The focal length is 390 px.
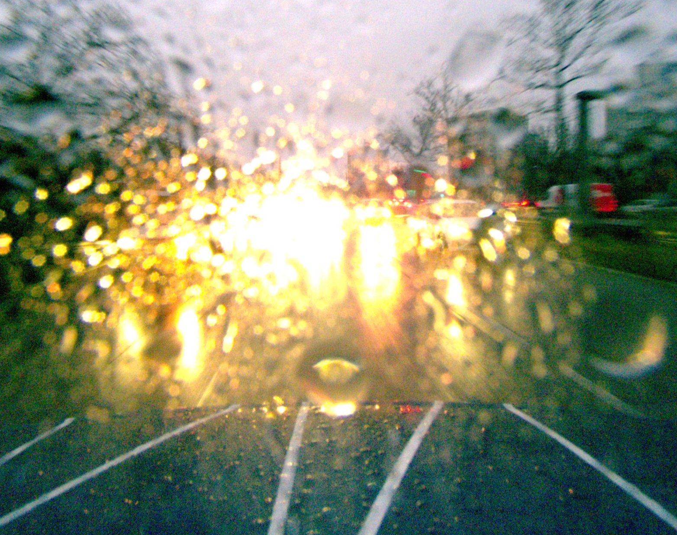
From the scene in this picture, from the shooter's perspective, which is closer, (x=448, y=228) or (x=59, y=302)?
(x=59, y=302)

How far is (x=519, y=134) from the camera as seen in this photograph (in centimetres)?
1916

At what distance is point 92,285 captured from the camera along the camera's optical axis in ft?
28.1

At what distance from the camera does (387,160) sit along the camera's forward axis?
42455 mm

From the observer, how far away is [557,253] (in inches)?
427

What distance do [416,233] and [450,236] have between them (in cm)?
222

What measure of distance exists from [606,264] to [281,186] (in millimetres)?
61823

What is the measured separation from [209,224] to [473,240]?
23.9ft

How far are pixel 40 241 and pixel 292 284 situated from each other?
23.2ft

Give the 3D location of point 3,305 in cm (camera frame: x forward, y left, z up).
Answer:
(667, 590, -67)

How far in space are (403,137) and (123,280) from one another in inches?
1358

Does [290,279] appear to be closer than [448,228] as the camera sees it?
Yes

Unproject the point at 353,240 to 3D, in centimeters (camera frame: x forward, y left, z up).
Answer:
(1631, -60, 117)

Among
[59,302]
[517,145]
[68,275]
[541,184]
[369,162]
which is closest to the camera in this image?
[59,302]

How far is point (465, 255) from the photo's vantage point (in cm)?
1147

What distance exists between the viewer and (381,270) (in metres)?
9.48

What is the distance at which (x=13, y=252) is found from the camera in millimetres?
8299

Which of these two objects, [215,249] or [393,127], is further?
[393,127]

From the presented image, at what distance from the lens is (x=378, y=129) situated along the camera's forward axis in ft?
121

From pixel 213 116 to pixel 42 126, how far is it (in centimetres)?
2447

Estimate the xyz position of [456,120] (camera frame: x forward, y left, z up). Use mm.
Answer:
(26061, -7953, 9936)

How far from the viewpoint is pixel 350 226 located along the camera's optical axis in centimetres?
2383

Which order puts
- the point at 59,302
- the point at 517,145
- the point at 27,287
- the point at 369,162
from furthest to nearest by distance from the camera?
1. the point at 369,162
2. the point at 517,145
3. the point at 27,287
4. the point at 59,302
